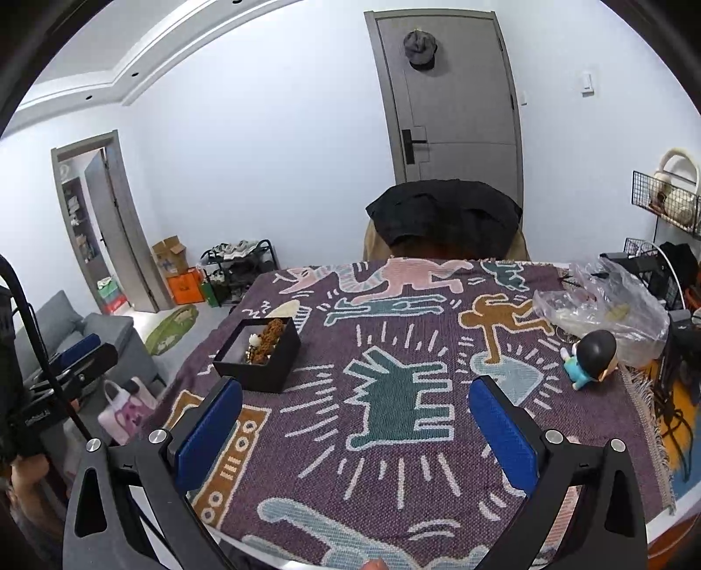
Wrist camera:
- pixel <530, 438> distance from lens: 0.06 meters
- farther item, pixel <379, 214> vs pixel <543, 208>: pixel <543, 208>
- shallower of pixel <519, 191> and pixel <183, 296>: pixel <519, 191>
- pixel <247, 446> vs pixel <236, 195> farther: pixel <236, 195>
